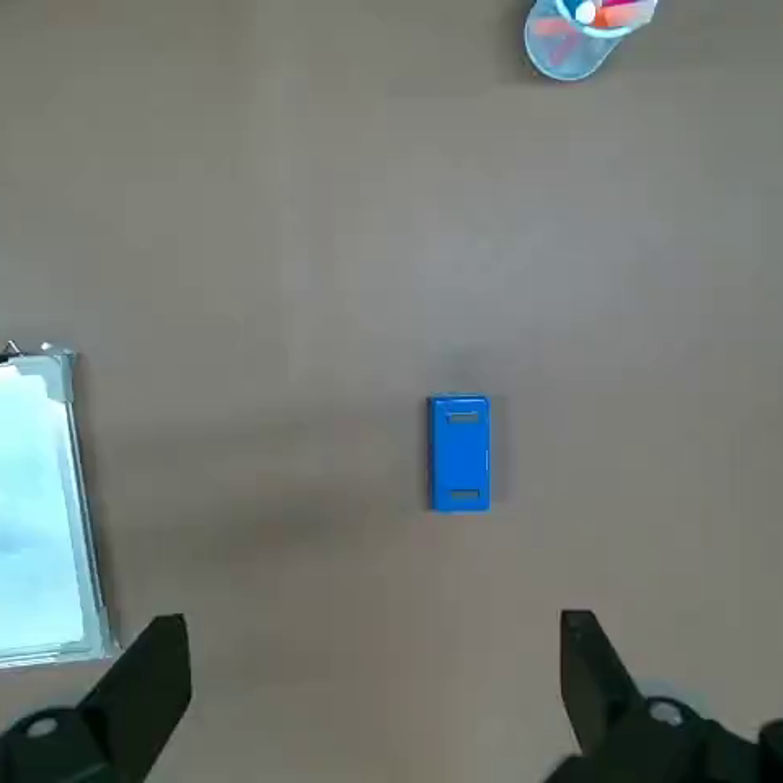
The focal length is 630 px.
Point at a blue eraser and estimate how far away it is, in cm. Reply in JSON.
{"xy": [457, 416], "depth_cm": 58.4}
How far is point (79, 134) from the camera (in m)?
0.57
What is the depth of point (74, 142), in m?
0.57
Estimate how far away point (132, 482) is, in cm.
60.4
